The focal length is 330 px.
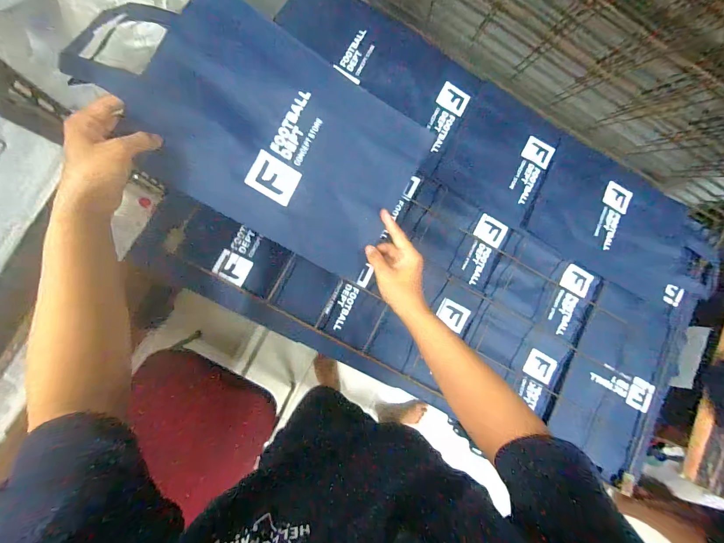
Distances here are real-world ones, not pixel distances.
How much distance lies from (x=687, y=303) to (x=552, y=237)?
377 millimetres

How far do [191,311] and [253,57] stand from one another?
1038mm

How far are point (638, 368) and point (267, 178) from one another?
854 millimetres

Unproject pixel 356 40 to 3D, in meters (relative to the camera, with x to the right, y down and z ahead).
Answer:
(-0.011, -0.468, 0.673)

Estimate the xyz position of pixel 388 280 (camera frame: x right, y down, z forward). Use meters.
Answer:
(0.037, 0.012, 0.458)

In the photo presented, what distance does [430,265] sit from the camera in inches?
27.34

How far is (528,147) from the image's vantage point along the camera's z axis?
71.4 cm

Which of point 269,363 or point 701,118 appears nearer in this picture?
point 701,118

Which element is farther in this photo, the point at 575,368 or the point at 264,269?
the point at 575,368

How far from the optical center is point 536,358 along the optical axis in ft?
2.299

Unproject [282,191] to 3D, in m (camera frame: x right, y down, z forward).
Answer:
(-0.110, -0.111, 0.460)

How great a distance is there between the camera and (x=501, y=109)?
712mm

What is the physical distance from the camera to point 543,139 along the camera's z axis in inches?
27.93

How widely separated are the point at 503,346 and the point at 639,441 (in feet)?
1.231

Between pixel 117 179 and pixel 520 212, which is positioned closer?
pixel 117 179

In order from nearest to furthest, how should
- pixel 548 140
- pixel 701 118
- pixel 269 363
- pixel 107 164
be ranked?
pixel 107 164 < pixel 701 118 < pixel 548 140 < pixel 269 363

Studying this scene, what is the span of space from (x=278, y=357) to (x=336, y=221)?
921 mm

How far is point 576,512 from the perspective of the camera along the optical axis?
0.328 meters

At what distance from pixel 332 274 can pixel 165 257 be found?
0.302 metres

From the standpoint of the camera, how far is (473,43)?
651 millimetres

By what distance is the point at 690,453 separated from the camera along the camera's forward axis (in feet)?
2.454

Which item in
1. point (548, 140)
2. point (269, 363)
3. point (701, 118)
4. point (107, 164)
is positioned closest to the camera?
point (107, 164)

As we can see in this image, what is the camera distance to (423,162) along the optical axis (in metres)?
0.680
